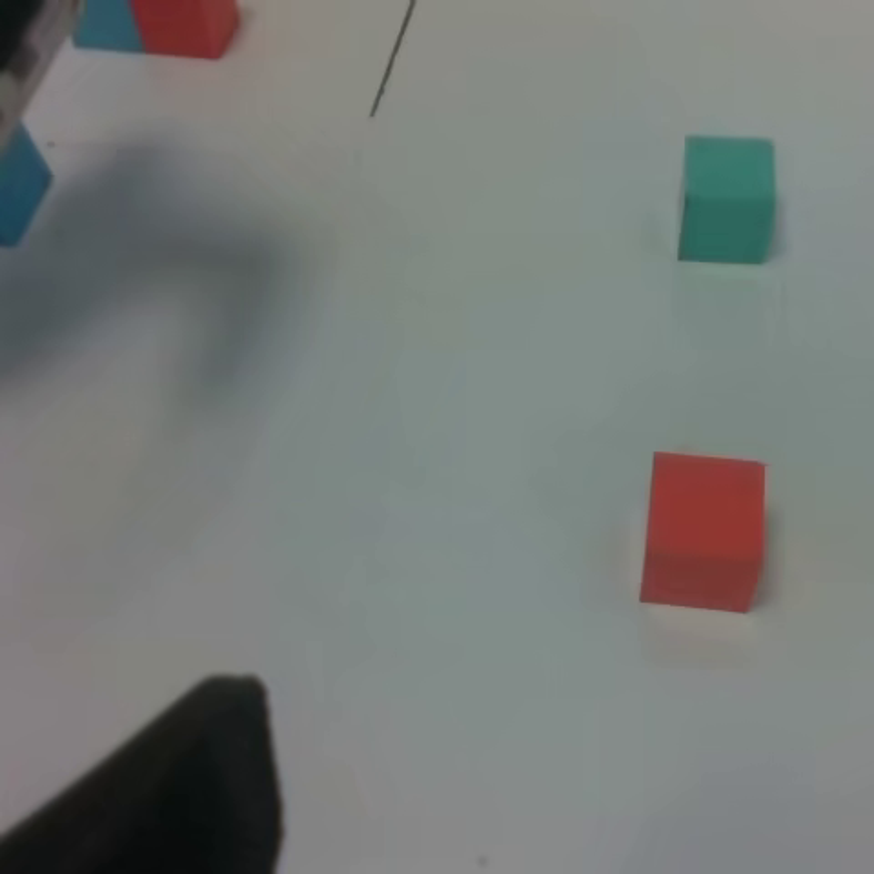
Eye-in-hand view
For a grab at the centre of this view, which way would the grab be too far relative to the teal block seen at (731, 172), right or left?
a) right
b) left
b

If the camera were level and pointing due south, would the teal block seen at (731, 172) be toward the east or west?
a) east
b) west
b

With respect to the red block seen at (705, 514), does a leftward slide of the gripper in the camera image move it toward it or away from it?
a) away from it
b) toward it
a

